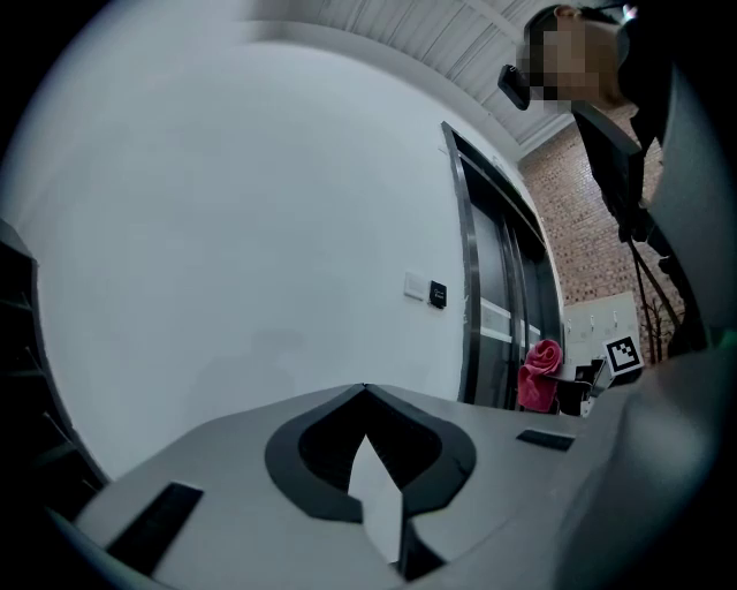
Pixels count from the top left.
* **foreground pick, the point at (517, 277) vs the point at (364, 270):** The point at (364, 270).
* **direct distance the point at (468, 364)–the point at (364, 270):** 53.2 cm.
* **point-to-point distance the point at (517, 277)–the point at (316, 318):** 190.0 cm.
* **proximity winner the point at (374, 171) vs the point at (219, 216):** The point at (219, 216).
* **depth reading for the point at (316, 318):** 41.5 cm.
